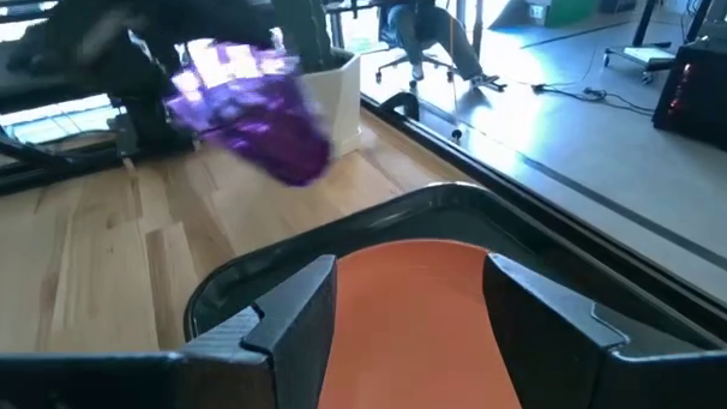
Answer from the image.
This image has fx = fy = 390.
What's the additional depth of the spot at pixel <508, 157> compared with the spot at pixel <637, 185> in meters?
Around 0.33 metres

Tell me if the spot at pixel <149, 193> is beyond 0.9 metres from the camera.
No

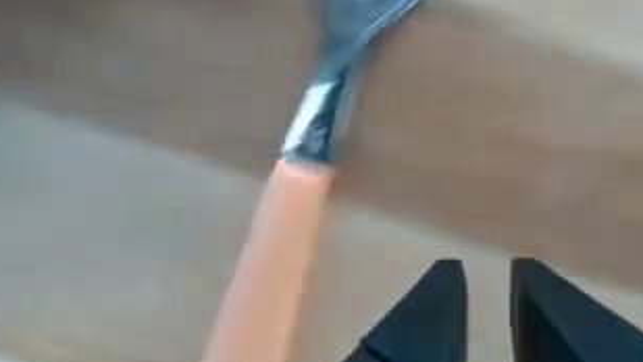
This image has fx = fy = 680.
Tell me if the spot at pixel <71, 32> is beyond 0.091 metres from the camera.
Yes

